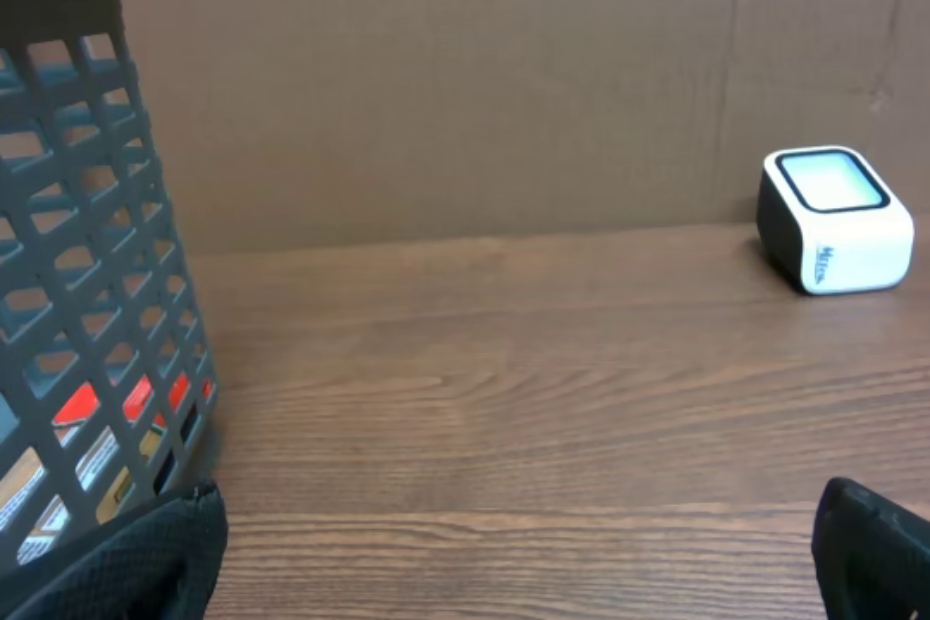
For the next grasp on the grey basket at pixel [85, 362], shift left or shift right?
left

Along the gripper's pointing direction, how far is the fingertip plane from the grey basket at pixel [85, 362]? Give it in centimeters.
about 10.8 cm

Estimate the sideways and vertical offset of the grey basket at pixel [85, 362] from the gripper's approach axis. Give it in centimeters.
left: 16.0 cm, then down: 3.7 cm

